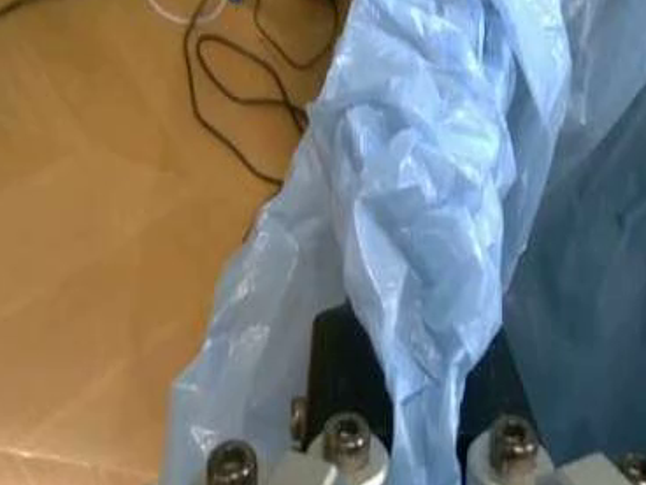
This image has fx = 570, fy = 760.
Prompt: In three-dimensional space, how far apart are the spot at pixel (x=267, y=150) and the spot at pixel (x=220, y=102)?
1) 0.113 metres
2) 0.074 metres
Response: 1)

Prompt: In three-dimensional space, how far apart are the spot at pixel (x=229, y=21) and the spot at pixel (x=97, y=259)?
1) 0.492 metres
2) 0.952 metres
3) 0.131 metres
4) 0.254 metres
Response: 1)

Prompt: In three-dimensional space, how far apart are the spot at pixel (x=285, y=99) and the spot at pixel (x=297, y=85)?
1) 0.026 metres
2) 0.044 metres
Response: 2)

Prompt: Ranking the spot at pixel (x=97, y=259) and the spot at pixel (x=297, y=85) by distance from the camera, which comes out farther?
1) the spot at pixel (x=297, y=85)
2) the spot at pixel (x=97, y=259)
Response: 1)

